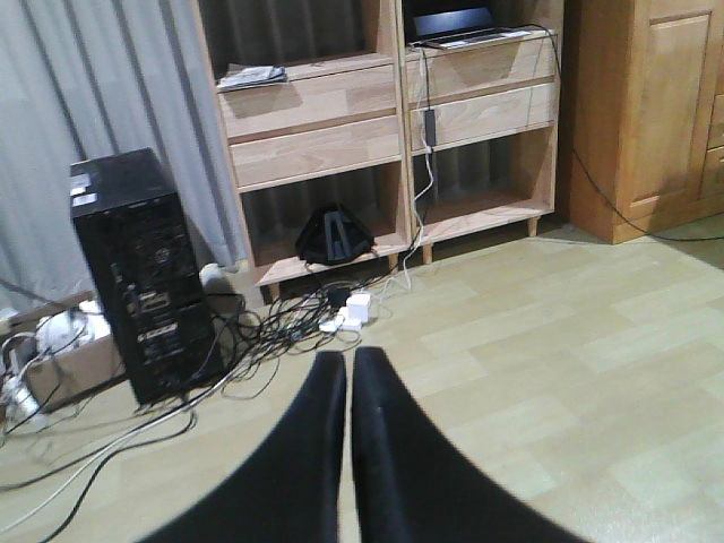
If the picture were rotated 90 degrees to the right, would the black computer tower sit below or above the laptop?
Above.
Swinging the camera left or right: which one points it more at the black computer tower?
Left.
Starting a slow upward pan at the bottom of the picture, which would a viewer see before the other: the laptop or the black computer tower?
The black computer tower.
